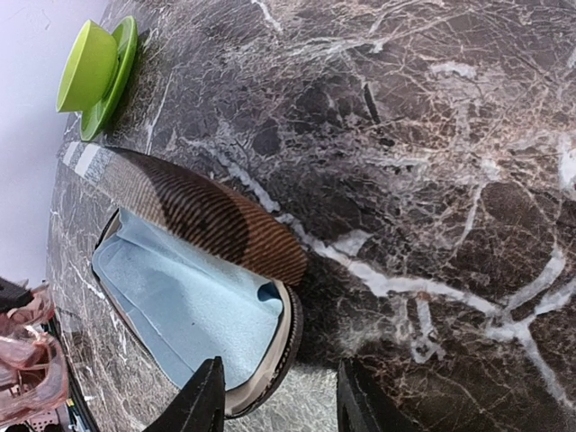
depth reading for pixel (238,184)	140 millimetres.
d(pixel (276,400), pixel (238,184))	97 millimetres.
pixel (519,242) distance from lens	67 millimetres.
deeper of pixel (378,130) and pixel (130,379)	Pixel (130,379).
depth separation pixel (349,45) to pixel (80,219)	221 millimetres.
depth at pixel (276,400)	115 millimetres.
3D dist pixel (80,219) to pixel (130,379)	215 millimetres.
